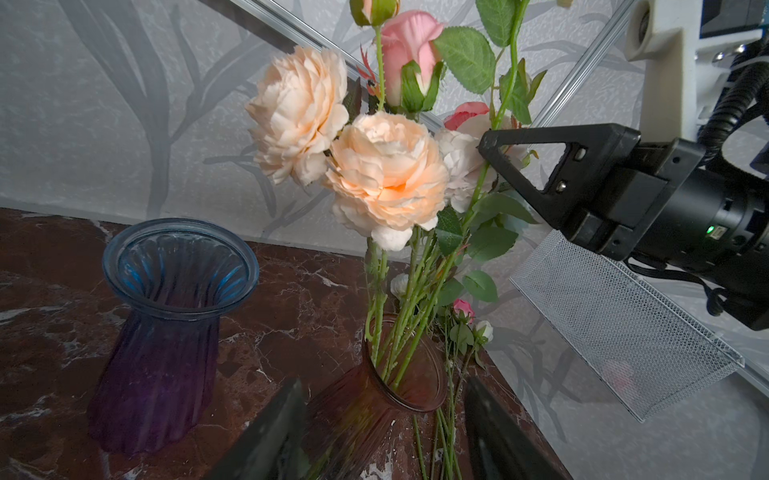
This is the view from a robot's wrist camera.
[request] How far ahead of the fingertips, in the direction they point, is the red vase near 353,411? Use meters. Tell me briefly.
[reply] About 0.110 metres along the axis.
[request] how far to strafe and how far to raise or lower to aim at the red vase near 353,411
Use meters. Tell me briefly.
[reply] 0.030 metres left and 0.185 metres down.
